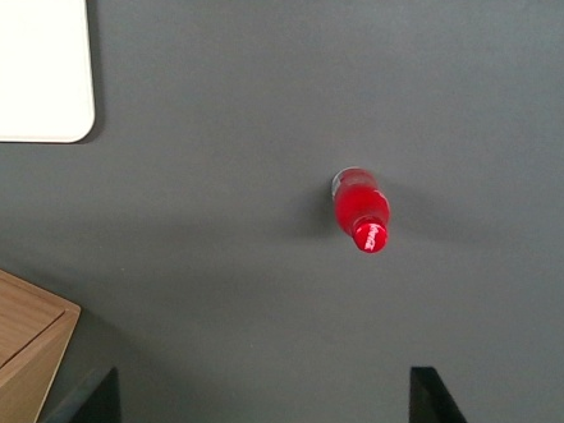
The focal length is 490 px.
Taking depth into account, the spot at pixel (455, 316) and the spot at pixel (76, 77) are 543 mm apart.
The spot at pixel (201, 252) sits 616 mm from the camera.
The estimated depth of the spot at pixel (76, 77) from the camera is 566 mm.
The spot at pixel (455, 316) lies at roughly 621 mm from the camera.
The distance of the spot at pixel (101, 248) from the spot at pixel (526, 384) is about 577 mm.
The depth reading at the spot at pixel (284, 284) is 622 mm.
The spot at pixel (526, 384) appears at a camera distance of 641 mm.
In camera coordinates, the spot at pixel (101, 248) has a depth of 621 mm.
